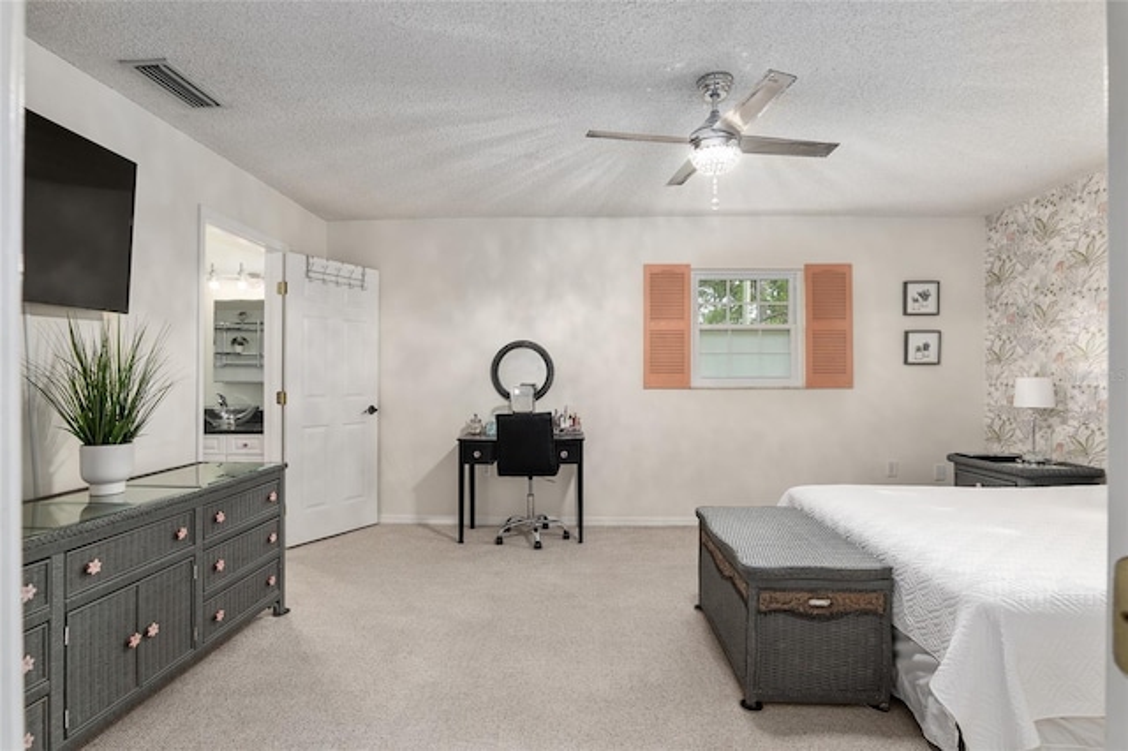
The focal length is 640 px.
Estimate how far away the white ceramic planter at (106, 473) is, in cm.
242.8
